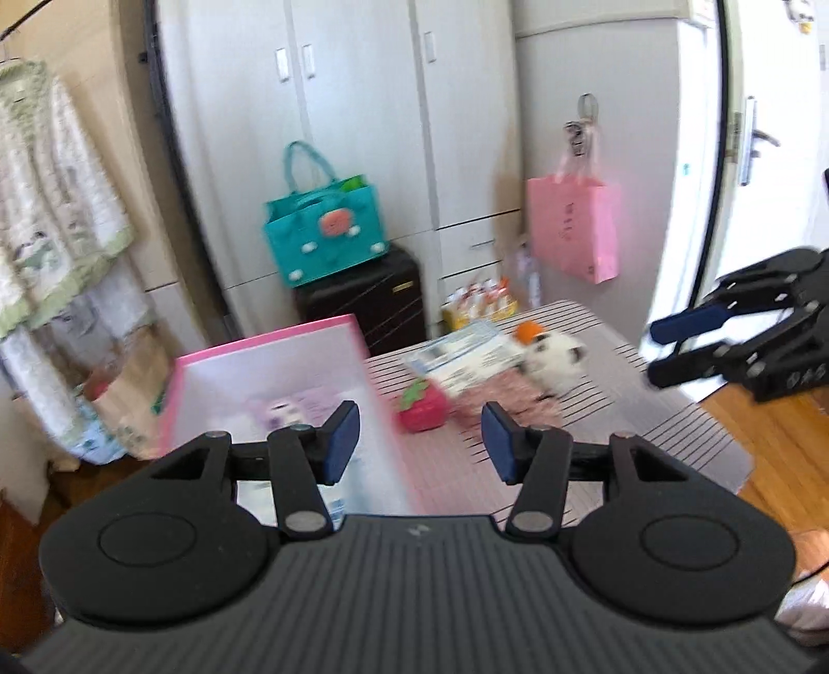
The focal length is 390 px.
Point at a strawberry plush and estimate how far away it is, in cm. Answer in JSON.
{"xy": [424, 406], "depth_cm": 38.4}
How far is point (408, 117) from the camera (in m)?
0.991
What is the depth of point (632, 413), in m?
0.378
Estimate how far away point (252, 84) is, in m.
0.783
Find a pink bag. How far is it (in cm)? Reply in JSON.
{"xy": [571, 207], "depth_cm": 93.7}
